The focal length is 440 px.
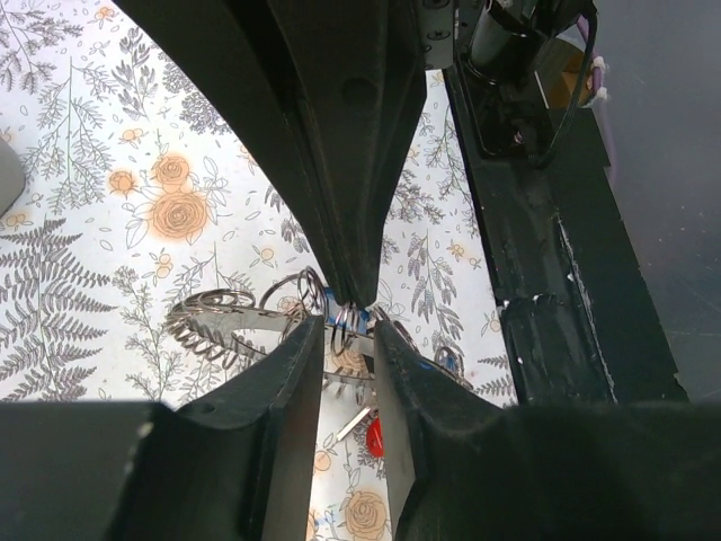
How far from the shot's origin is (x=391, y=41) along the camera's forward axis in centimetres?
10.6

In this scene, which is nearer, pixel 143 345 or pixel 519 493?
pixel 519 493

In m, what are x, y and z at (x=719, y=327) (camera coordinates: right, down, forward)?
(0.284, 0.041, 0.337)

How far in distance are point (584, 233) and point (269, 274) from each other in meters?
0.254

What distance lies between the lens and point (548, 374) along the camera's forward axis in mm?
317

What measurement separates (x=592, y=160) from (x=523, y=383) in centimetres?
21.1

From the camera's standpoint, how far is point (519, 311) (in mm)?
332

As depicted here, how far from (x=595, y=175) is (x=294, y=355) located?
36.9 centimetres

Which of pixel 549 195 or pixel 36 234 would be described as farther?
pixel 549 195

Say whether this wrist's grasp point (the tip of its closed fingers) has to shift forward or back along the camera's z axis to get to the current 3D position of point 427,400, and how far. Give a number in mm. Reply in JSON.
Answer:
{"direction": "back", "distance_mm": 70}

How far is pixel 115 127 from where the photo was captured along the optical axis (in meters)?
0.366

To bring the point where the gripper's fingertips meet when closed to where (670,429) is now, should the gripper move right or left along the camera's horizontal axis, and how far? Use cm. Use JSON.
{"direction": "right", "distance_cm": 2.5}

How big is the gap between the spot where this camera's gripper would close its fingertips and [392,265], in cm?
19.2

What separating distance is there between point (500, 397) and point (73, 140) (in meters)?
0.389

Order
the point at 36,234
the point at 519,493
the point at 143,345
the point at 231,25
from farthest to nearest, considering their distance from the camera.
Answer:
the point at 36,234
the point at 143,345
the point at 231,25
the point at 519,493

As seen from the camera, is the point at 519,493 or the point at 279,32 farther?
the point at 279,32

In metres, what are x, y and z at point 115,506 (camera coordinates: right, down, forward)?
(-0.016, 0.016, 0.029)

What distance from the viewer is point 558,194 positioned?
37.0 cm

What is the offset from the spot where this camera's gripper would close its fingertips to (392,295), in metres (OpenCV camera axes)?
(0.032, -0.002, 0.180)

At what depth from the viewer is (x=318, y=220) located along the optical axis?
0.125 m

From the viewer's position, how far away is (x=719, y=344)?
1.091 ft

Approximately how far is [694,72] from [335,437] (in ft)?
1.593

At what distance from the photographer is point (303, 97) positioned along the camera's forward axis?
0.329 ft

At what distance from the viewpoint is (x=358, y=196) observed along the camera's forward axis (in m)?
0.117

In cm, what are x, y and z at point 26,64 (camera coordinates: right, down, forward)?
(-28.5, -18.4, 38.3)

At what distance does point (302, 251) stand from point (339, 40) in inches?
10.16

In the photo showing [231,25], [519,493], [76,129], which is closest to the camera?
[519,493]
